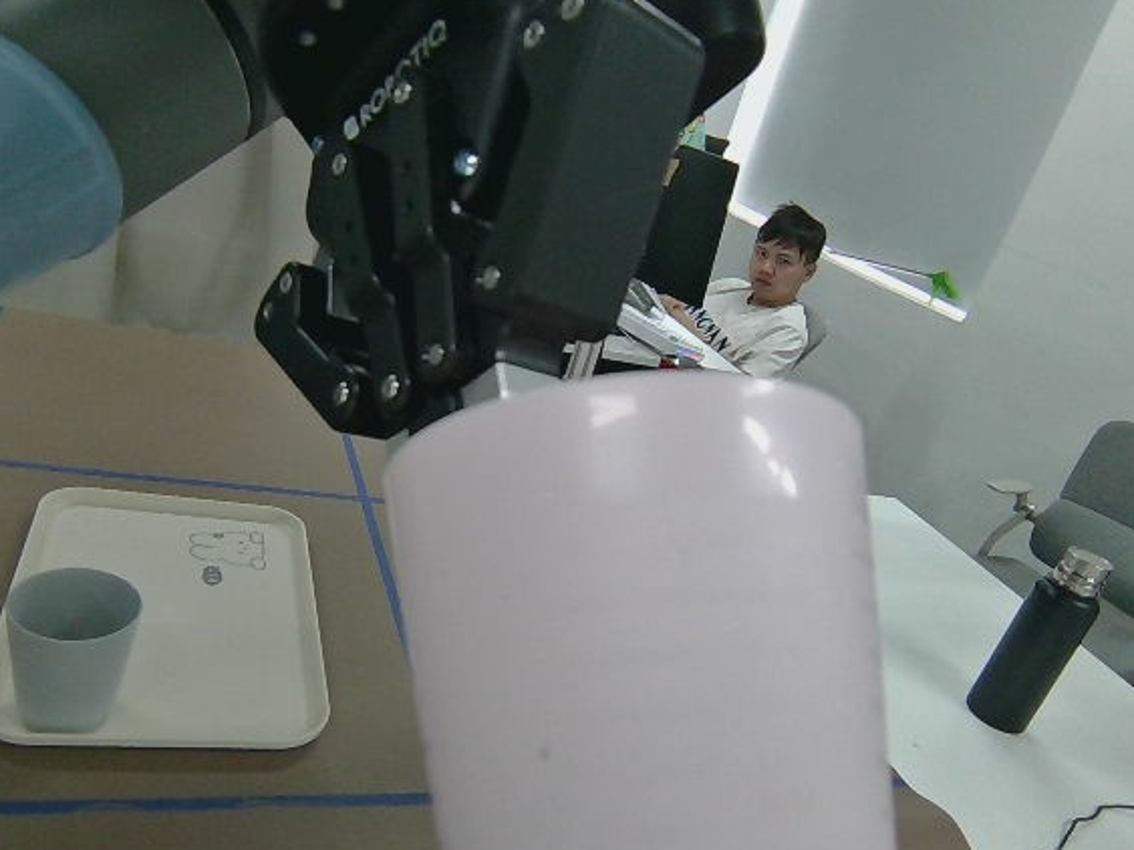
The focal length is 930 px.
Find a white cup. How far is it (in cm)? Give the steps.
Pixel: (73, 615)
Edges: (73, 569), (73, 732)
Apparent size = 732 - 569 = 163 px
Actual size ≈ 10.3 cm
Distance = focal length × actual size / apparent size = 930 × 10.3 / 163 = 58.8 cm
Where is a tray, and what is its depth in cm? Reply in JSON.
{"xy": [224, 673], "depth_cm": 67.7}
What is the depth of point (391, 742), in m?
0.66
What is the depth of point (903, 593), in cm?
135.6
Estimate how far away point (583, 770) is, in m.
0.12
